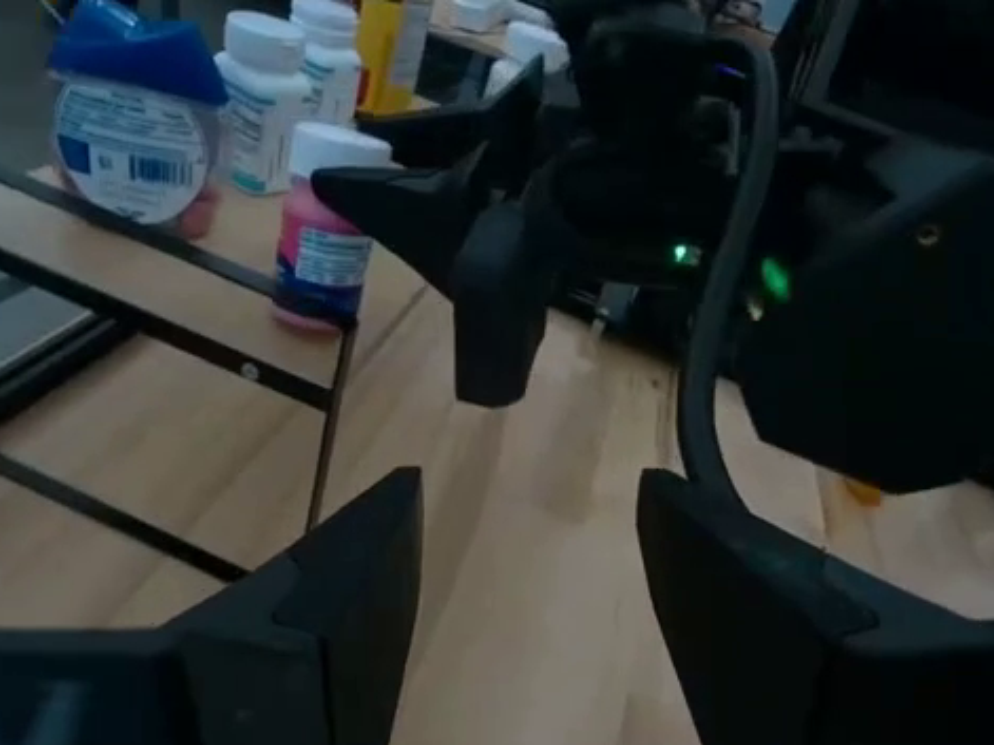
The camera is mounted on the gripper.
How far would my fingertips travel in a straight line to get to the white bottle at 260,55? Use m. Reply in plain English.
The gap is 0.317 metres.
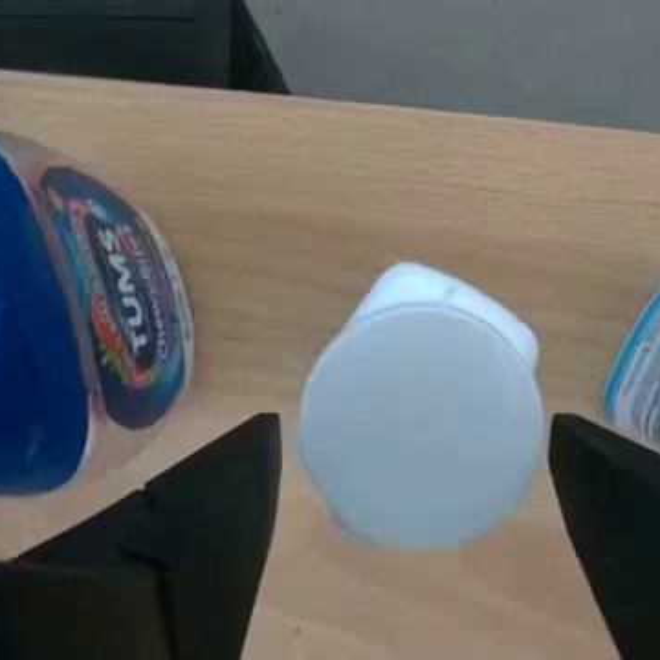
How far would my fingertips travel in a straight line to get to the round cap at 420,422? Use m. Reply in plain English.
The gap is 0.021 metres.
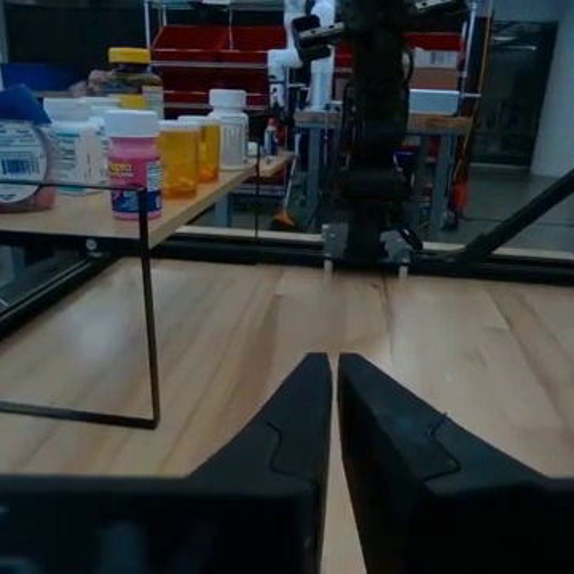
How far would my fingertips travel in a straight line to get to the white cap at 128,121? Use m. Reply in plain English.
The gap is 0.313 metres.
